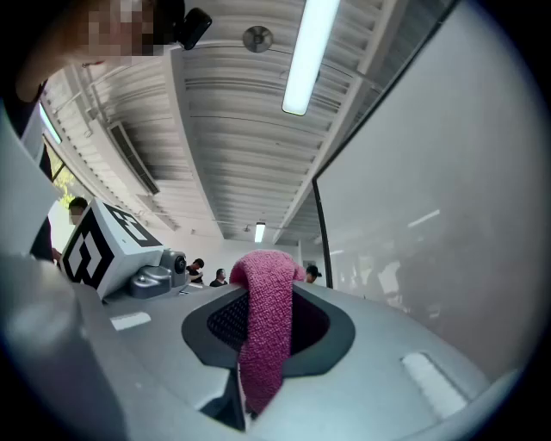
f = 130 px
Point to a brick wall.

There isn't a brick wall in this view.

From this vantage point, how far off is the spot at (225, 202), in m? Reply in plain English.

The camera is 2.83 m from the spot at (225, 202).

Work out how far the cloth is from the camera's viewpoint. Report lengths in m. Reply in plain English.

Maybe 0.07 m.

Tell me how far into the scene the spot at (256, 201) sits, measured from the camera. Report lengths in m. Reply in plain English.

About 2.73 m from the camera.

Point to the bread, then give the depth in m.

This photo doesn't show any bread.

